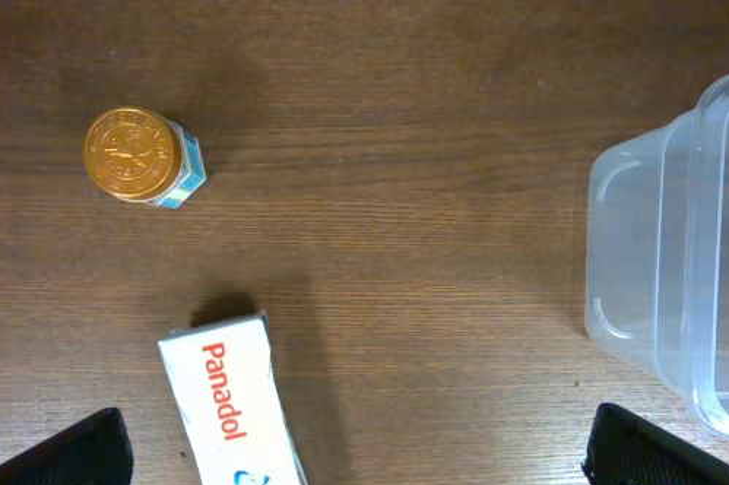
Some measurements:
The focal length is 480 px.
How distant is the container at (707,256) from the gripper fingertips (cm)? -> 14.8
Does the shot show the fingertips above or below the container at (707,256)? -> below
